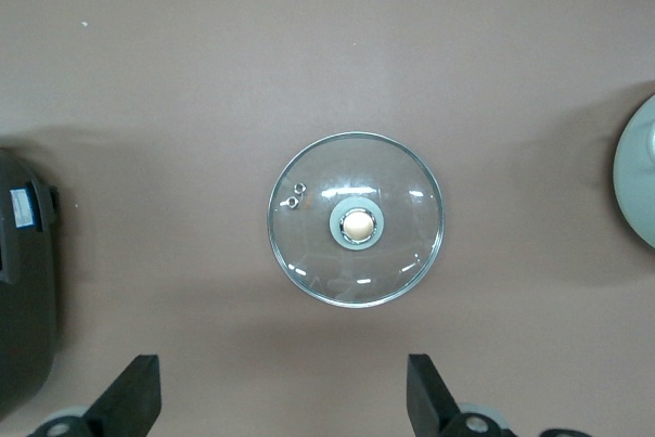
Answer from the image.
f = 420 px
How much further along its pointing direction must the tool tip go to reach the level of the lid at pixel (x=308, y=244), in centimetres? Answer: 41.2 cm in the pointing direction.
